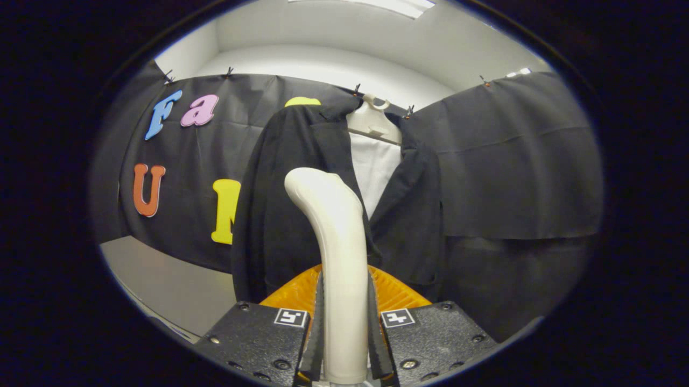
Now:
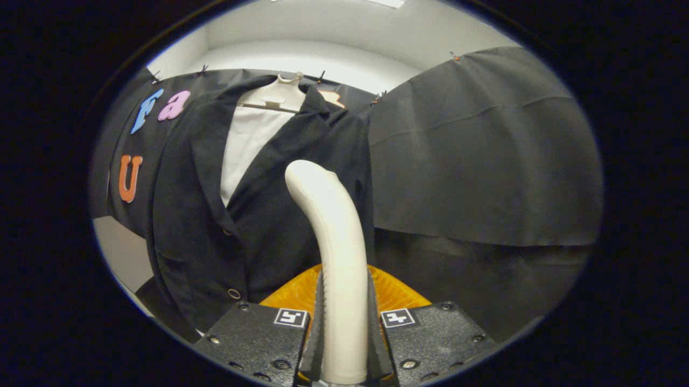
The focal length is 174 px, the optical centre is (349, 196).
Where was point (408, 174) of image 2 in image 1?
[449, 188]
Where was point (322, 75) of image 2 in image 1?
[356, 88]
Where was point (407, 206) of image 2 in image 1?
[450, 214]
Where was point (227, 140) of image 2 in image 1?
[350, 164]
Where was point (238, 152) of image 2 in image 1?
[365, 177]
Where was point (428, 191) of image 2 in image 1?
[468, 203]
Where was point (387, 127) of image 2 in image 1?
[424, 144]
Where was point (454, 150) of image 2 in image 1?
[487, 171]
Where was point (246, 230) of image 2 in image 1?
[381, 246]
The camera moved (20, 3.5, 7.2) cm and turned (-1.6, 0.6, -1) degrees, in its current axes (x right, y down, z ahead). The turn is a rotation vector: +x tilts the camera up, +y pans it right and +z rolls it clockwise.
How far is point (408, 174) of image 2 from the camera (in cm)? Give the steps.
In image 1: (449, 188)
Lens distortion: too large to triangulate
Depth ≈ 53.2 cm
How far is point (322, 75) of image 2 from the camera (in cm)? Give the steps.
In image 1: (356, 88)
Lens distortion: too large to triangulate
Depth ≈ 74.3 cm
